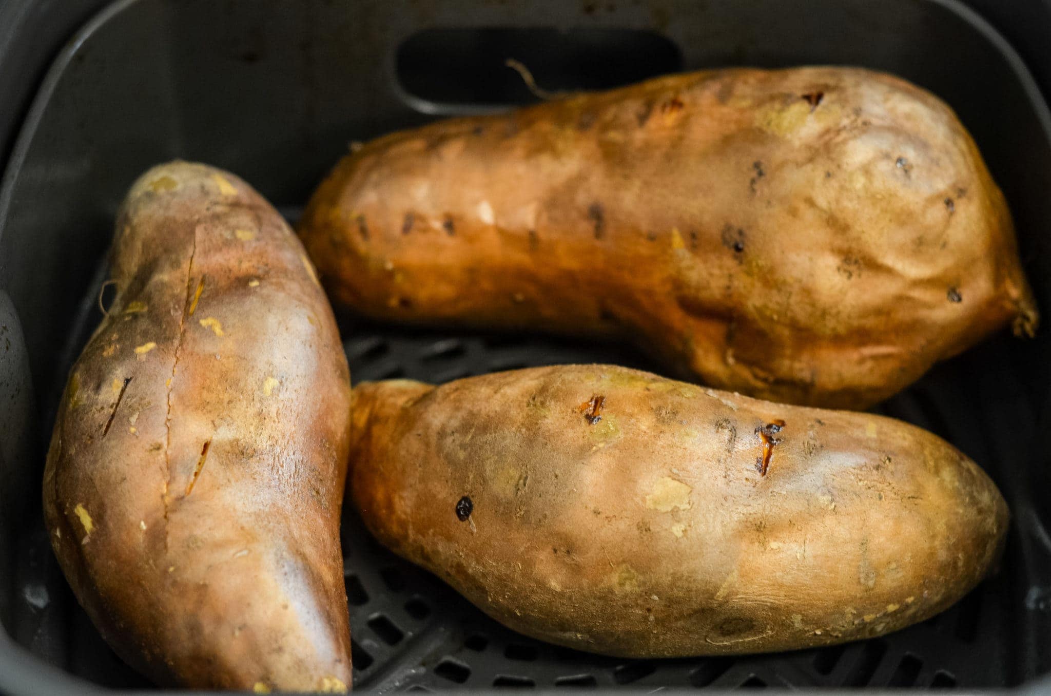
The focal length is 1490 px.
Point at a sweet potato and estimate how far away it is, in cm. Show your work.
Pixel: (694, 230)
Edge pixels: (305, 214), (1014, 246)
Span in pixels = sqrt((1014 - 305)^2 + (246 - 214)^2) = 710 px
Real span ≈ 16.5 cm
Depth = focal length * real span / span in pixels = 1490 * 16.5 / 710 = 34.6 cm
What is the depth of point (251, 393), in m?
0.311
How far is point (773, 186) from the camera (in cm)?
33.7
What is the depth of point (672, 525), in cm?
30.4
